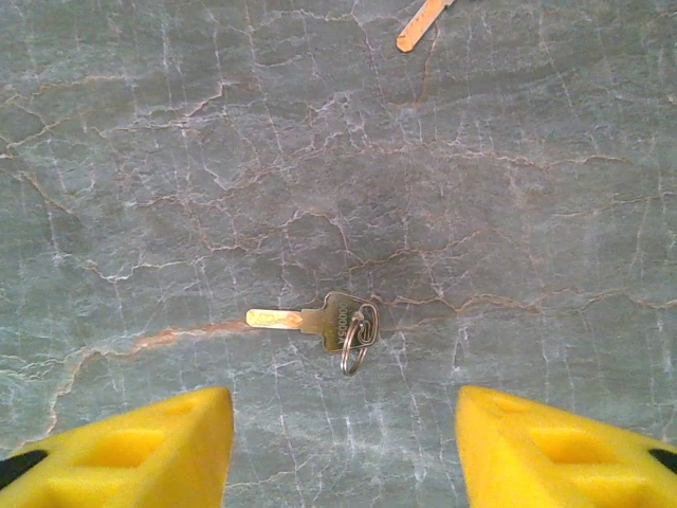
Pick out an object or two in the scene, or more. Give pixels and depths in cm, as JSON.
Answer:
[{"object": "brass key", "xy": [318, 319], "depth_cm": 16.4}, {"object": "orange-tan strip", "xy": [423, 23], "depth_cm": 15.6}]

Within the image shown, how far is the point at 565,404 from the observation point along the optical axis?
0.159m

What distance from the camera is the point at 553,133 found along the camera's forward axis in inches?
6.08

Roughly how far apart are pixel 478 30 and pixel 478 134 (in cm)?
3.9

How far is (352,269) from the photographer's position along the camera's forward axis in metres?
0.163

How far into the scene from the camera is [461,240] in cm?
15.9

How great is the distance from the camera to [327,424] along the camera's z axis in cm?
16.7

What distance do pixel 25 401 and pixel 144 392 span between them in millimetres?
54

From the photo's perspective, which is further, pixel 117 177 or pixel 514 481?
pixel 117 177

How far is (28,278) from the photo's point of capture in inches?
6.85

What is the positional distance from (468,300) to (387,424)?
2.34 inches

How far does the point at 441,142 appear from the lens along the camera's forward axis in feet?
0.518

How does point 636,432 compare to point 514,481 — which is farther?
point 636,432

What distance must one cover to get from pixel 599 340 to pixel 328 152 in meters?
0.127

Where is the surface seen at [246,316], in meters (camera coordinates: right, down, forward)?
(-0.039, 0.027, 0.167)

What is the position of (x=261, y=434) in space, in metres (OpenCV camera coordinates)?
(-0.033, 0.076, 0.169)

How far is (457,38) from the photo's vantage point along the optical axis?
0.510 feet
